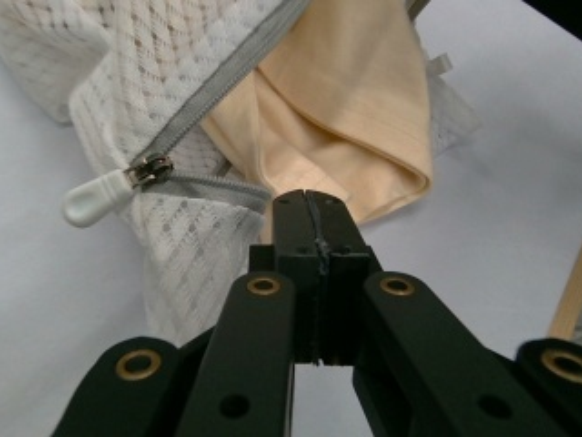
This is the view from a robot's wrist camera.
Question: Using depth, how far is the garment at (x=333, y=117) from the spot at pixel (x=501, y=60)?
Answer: roughly 19.5 cm

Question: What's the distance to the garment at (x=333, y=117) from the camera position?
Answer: roughly 20.0 cm

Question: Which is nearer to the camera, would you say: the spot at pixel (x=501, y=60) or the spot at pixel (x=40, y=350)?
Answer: the spot at pixel (x=40, y=350)

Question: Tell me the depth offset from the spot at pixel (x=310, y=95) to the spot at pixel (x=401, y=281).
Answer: roughly -12.8 cm

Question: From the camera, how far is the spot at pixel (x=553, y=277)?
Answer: roughly 22.9 cm

